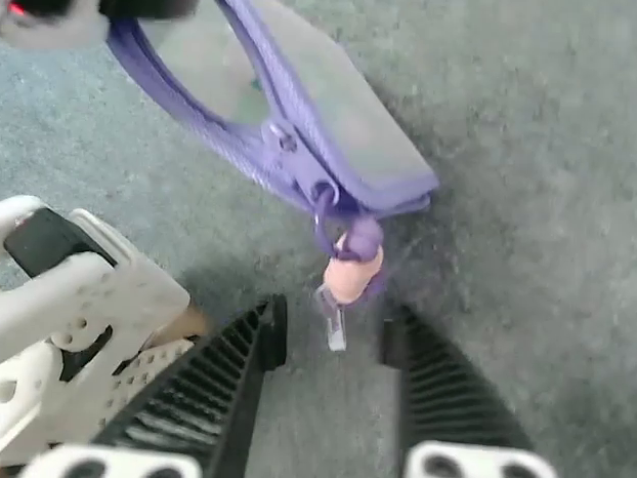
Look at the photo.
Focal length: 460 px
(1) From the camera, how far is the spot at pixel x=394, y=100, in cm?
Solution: 35.3
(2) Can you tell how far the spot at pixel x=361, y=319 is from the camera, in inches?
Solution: 11.5
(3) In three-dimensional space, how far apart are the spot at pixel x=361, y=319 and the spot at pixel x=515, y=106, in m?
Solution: 0.191
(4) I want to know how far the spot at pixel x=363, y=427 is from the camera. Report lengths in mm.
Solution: 268
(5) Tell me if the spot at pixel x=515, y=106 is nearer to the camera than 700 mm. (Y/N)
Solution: Y
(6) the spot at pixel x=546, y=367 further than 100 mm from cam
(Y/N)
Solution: Y
